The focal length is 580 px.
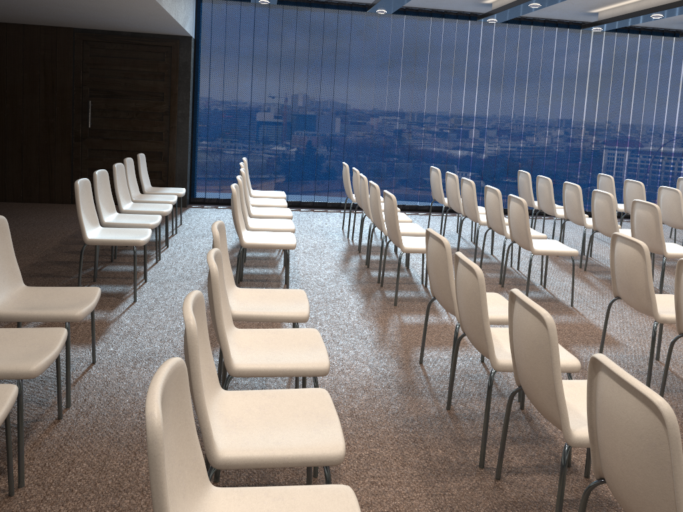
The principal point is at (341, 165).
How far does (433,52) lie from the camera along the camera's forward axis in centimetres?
899

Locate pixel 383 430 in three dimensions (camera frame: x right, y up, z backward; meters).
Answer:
(0.21, -1.30, -2.88)

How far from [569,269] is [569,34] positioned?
456cm

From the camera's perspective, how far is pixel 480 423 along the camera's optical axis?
299 centimetres

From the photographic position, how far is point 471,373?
357 cm

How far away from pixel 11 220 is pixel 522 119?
24.2 ft

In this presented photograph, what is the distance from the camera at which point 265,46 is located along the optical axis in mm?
8656

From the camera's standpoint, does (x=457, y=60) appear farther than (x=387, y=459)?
Yes

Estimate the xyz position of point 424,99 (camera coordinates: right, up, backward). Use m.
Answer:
(1.29, 1.04, -9.08)

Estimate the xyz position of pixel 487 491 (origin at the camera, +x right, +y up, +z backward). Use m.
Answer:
(0.61, -1.37, -2.45)

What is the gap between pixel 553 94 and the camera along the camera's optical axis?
9.32 meters

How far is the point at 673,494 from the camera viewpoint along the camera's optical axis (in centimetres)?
145

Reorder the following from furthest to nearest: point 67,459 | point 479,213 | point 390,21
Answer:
point 390,21
point 479,213
point 67,459

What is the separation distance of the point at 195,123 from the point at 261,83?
3.76 ft

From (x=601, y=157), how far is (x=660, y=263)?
317cm

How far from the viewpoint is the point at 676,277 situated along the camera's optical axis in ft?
10.3

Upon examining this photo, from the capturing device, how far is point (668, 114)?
31.6 feet

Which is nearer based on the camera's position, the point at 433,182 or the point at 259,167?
the point at 433,182

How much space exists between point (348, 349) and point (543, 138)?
6635 millimetres

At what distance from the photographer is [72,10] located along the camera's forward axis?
251 inches

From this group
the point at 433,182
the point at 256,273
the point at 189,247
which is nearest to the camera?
the point at 256,273

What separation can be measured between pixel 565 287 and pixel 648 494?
4255mm

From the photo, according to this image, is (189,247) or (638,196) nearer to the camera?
(189,247)
